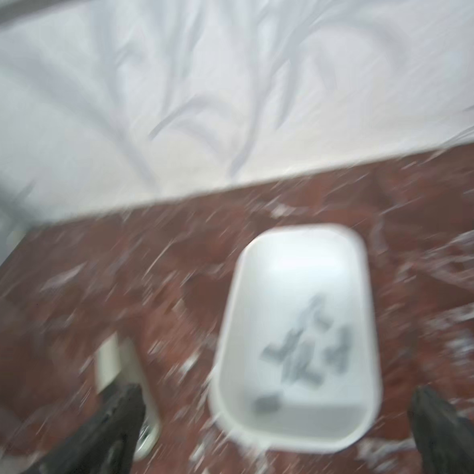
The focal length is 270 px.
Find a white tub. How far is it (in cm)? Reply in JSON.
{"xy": [300, 289], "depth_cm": 39.9}
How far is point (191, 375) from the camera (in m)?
0.360
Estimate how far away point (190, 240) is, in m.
0.533
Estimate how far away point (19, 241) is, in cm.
67.5
